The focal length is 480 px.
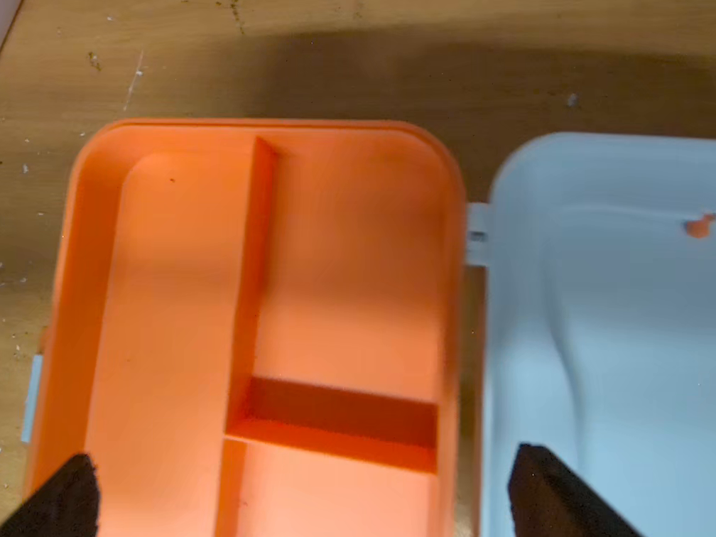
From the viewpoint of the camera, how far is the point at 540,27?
0.952ft

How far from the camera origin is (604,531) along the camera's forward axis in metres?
0.085

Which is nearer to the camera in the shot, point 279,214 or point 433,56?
point 279,214

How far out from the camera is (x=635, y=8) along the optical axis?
284 mm

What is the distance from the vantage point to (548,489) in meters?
0.097

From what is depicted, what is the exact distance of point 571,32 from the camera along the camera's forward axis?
0.288m

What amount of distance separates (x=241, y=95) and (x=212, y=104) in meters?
0.022

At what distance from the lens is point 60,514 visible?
0.081 meters

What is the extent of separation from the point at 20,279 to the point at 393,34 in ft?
1.032

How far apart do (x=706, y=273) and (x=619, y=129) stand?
0.399 ft

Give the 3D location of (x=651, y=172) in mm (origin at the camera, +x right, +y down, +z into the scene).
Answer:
(100, -32, 177)

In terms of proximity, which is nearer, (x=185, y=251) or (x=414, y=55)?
(x=185, y=251)

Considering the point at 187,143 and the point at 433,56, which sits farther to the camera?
the point at 433,56

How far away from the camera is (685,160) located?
176mm

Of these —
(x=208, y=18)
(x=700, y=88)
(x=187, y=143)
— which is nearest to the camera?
(x=187, y=143)

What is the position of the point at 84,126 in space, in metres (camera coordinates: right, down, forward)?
(-0.207, -0.100, 0.328)

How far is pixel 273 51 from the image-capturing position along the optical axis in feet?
1.023

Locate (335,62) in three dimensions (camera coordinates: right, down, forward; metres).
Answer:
(-0.016, -0.129, 0.306)

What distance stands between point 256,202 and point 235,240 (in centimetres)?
1.7

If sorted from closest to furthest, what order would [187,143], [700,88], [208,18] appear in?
[187,143] < [700,88] < [208,18]

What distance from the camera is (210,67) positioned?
31.7 centimetres

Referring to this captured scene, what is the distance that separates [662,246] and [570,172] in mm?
44

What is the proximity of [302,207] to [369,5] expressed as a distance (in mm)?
186
